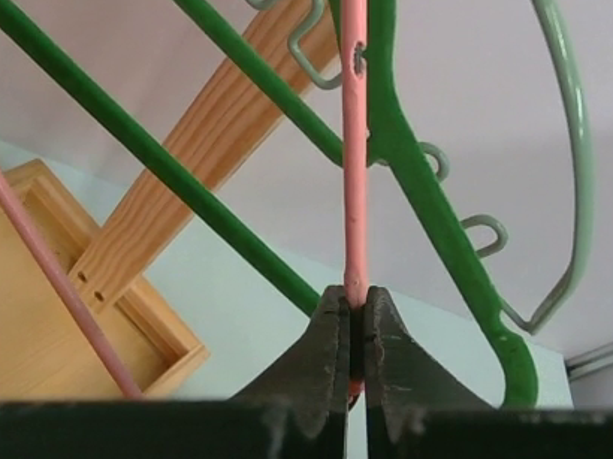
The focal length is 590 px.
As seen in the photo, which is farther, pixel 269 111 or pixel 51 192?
pixel 51 192

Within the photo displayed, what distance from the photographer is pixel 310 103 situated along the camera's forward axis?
0.529 meters

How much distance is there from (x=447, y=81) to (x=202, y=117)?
0.235 meters

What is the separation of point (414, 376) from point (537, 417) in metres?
0.055

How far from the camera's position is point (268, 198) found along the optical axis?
64.7 centimetres

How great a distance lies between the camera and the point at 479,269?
19.3 centimetres

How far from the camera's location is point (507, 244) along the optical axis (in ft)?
2.293

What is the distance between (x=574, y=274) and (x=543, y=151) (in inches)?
13.01

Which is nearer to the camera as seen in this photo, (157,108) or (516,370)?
(516,370)

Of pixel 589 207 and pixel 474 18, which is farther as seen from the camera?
pixel 474 18

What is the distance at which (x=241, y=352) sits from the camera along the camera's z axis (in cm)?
62.8

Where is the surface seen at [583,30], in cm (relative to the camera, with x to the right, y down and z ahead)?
(22.2, -16.0, 44.7)

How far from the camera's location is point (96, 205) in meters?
0.620

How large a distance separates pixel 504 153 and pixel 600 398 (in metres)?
0.582

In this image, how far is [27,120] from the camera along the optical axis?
0.571 metres

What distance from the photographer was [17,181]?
0.534 m

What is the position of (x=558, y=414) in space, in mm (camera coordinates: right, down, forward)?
(15, 11, 33)

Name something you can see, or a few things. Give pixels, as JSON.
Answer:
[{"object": "pink hanger", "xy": [355, 91]}]
